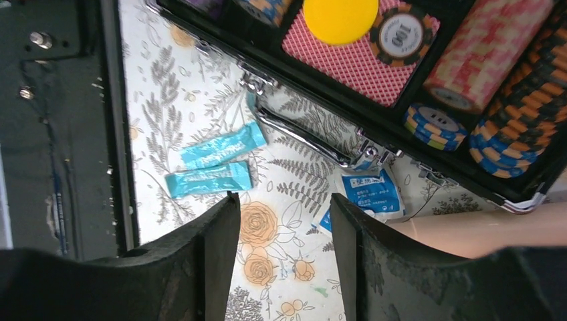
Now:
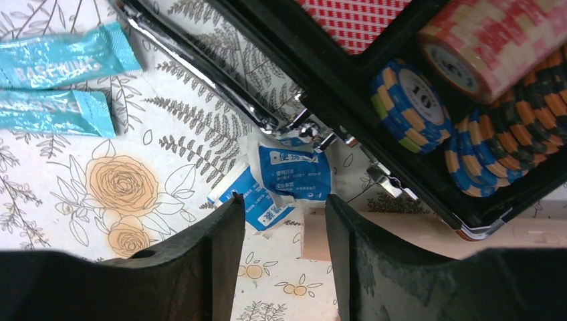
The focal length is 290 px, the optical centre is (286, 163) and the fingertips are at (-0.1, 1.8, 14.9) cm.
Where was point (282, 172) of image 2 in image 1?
[360, 192]
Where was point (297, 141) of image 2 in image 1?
[365, 163]
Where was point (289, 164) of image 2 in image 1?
[364, 186]
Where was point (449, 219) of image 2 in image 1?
[493, 197]
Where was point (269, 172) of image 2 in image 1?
[352, 193]
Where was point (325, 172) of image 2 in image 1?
[392, 188]
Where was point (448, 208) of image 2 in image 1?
[488, 189]
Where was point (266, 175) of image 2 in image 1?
[350, 195]
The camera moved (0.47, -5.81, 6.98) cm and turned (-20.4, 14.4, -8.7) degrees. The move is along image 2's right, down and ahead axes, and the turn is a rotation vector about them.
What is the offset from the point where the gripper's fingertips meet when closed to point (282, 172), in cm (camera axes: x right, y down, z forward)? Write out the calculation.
Match in image 1: (360, 192)
Lens distortion: small
With the camera's turn undone = (360, 192) rotated by (20.4, -14.4, 8.7) degrees = (289, 93)
Disparity in y = 93 - 172 = -79 px
Pixels from centre = 93 - 163 = -70 px
Depth = (focal length × move down - pixels from centre × move ahead) / disparity = (290 × (-5.81) - (-70) × 6.98) / (-79) = (-1684.9 - (-488.6)) / (-79) = -1196.3 / (-79) = 15.1 cm
Right of the camera = (x - centre x) × depth / focal length = (282 - 286) × 15.1 / 290 = -0.2 cm
Down from the camera = (y - centre y) × depth / focal length = (172 - 163) × 15.1 / 290 = 0.5 cm
Offset = (right, down, depth) - fingertips = (-0.2, 0.5, 15.1) - (-0.1, 1.8, 14.9) = (-0.1, -1.3, 0.2) cm
Between the fingers? maybe
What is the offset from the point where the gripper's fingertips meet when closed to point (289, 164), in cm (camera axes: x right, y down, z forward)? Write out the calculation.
Match in image 1: (364, 186)
Lens distortion: small
With the camera's turn undone = (364, 186) rotated by (20.4, -14.4, 8.7) degrees = (294, 88)
Disparity in y = 88 - 164 = -76 px
Pixels from centre = 88 - 163 = -75 px
Depth = (focal length × move down - pixels from centre × move ahead) / disparity = (290 × (-5.81) - (-75) × 6.98) / (-76) = (-1684.9 - (-523.5)) / (-76) = -1161.4 / (-76) = 15.3 cm
Right of the camera = (x - centre x) × depth / focal length = (289 - 286) × 15.3 / 290 = 0.2 cm
Down from the camera = (y - centre y) × depth / focal length = (164 - 163) × 15.3 / 290 = 0.1 cm
Offset = (right, down, depth) - fingertips = (0.2, 0.1, 15.3) - (-0.1, 1.8, 14.9) = (0.3, -1.7, 0.4) cm
Between the fingers? no
